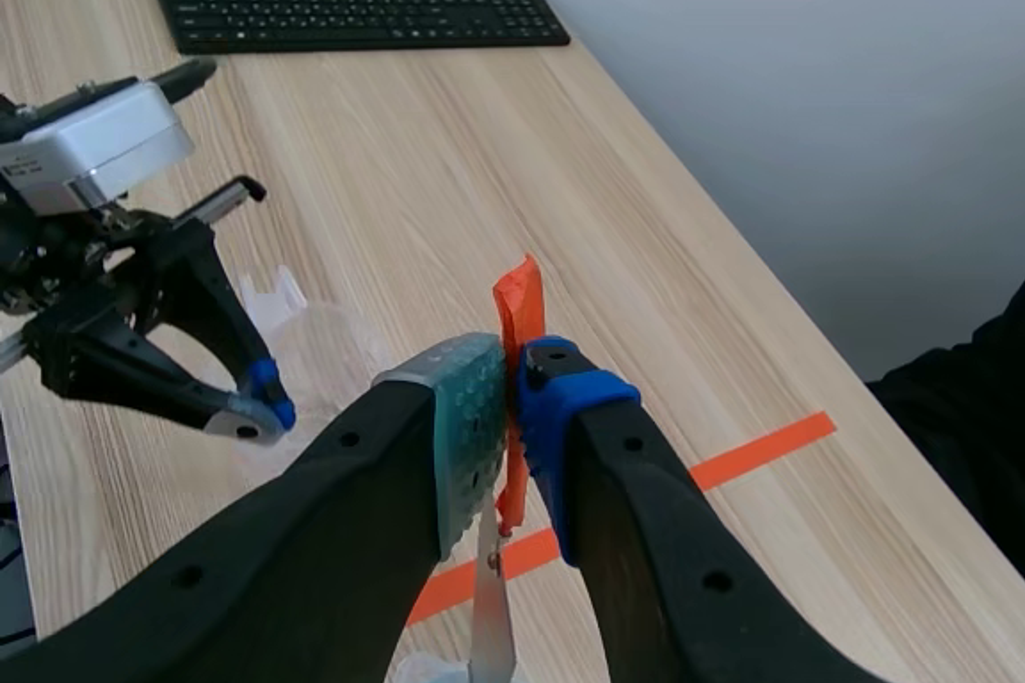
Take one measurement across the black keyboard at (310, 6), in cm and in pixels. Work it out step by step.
Real span ≈ 40.7 cm
Endpoints: (163, 10), (546, 1)
Span in the image = √((546 − 163)² + (10 − 1)²) = 383 px
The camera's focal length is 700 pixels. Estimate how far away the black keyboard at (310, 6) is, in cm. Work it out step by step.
Distance from the camera = focal length × real span / span in the image = 700 × 40.7 / 383 = 74.4 cm
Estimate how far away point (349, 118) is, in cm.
62.1
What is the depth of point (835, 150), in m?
0.93
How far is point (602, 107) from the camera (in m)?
0.75
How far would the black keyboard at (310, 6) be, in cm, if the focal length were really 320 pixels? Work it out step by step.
Distance from the camera = focal length × real span / span in the image = 320 × 40.7 / 383 = 34.0 cm
